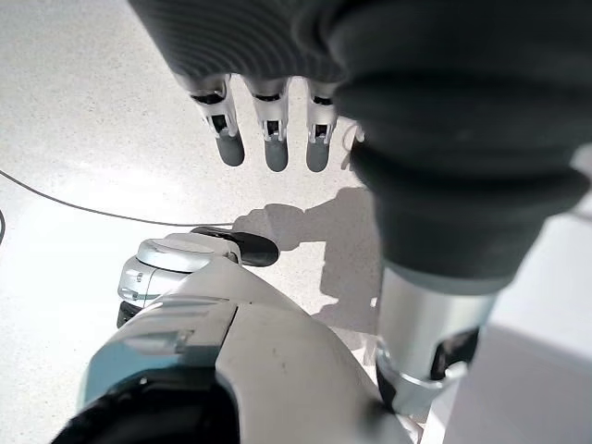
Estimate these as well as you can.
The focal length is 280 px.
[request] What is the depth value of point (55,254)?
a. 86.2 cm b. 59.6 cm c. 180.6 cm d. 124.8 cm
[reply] b
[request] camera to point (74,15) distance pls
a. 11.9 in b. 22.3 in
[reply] b
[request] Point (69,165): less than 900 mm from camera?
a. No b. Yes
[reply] b
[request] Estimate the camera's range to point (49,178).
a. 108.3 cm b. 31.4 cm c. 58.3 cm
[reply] c
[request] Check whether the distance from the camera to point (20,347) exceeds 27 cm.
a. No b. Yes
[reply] b
